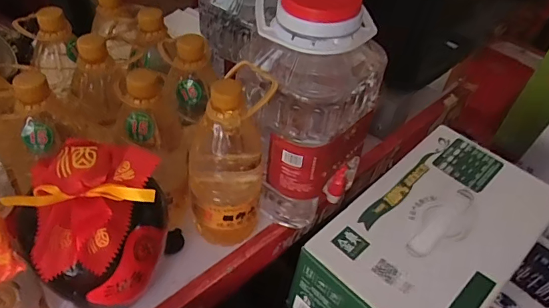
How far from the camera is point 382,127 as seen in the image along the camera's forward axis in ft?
2.400

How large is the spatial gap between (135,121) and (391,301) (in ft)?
1.027

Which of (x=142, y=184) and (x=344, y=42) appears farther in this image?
(x=344, y=42)

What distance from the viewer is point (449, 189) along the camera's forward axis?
0.526 metres

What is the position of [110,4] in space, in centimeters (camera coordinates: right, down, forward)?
(-22.6, -20.6, 57.0)

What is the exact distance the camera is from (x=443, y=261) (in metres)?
0.457

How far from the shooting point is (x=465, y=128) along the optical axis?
1406 millimetres

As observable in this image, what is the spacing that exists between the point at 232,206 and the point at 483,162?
12.32 inches

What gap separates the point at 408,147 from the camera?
2.540 ft

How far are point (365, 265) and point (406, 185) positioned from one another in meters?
0.125

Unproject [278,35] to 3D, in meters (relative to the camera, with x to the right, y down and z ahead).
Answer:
(0.003, -0.125, 0.455)

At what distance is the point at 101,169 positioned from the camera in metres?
0.370

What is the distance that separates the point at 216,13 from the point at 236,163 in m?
0.243

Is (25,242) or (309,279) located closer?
(25,242)

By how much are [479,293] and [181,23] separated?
2.610 ft

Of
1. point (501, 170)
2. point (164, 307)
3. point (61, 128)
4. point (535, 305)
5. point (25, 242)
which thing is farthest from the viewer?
point (535, 305)

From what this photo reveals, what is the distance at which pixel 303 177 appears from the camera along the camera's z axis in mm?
517

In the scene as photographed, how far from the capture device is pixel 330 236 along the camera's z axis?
462mm

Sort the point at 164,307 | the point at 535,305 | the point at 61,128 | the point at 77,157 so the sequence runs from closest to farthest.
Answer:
the point at 77,157 → the point at 61,128 → the point at 164,307 → the point at 535,305

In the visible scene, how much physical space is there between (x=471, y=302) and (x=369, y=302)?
0.346 feet

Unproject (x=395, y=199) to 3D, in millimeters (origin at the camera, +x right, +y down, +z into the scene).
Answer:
(135, 52, 505)

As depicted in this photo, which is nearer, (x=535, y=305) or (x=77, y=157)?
(x=77, y=157)

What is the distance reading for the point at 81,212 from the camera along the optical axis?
1.164 feet
